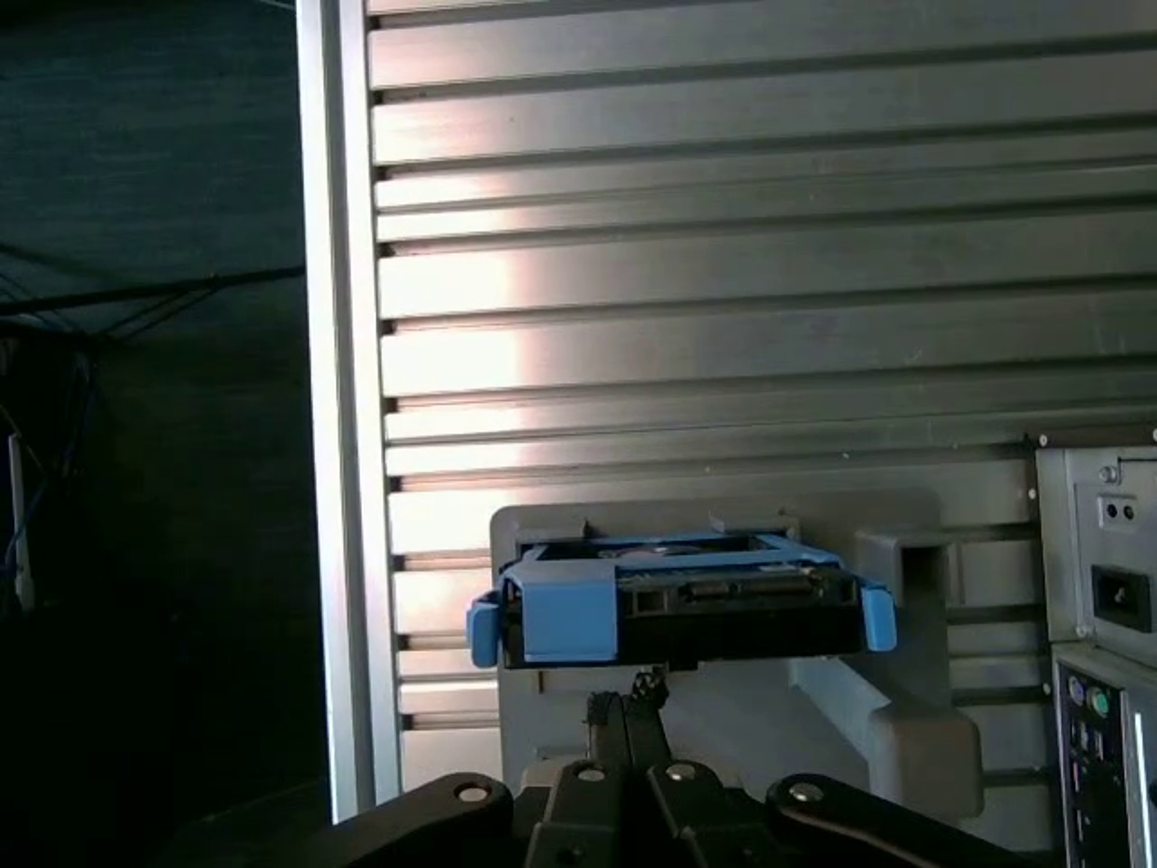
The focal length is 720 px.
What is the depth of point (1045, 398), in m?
0.347
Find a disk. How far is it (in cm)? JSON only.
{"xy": [678, 606], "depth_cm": 19.9}
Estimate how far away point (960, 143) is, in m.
0.351
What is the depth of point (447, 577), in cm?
35.7
